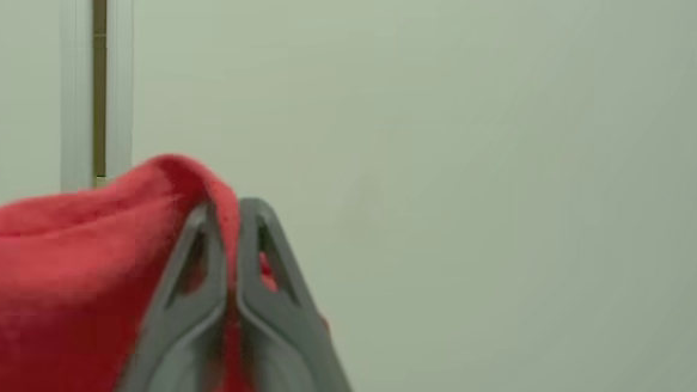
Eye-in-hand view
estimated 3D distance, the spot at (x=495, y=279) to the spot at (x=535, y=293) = 1.8 inches
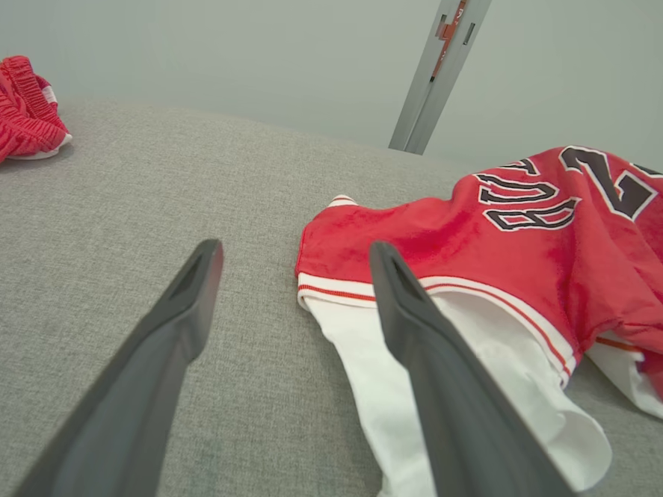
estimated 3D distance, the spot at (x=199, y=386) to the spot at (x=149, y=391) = 4.6 inches
